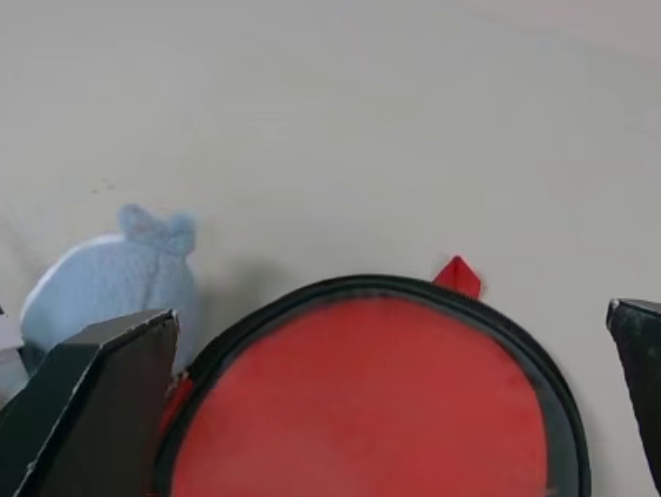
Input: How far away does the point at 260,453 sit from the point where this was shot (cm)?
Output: 26.3 centimeters.
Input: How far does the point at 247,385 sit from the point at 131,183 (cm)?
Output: 17.4 centimeters.
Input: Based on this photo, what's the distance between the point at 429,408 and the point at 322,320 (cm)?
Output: 6.5 centimeters.
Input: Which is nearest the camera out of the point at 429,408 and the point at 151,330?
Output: The point at 151,330.
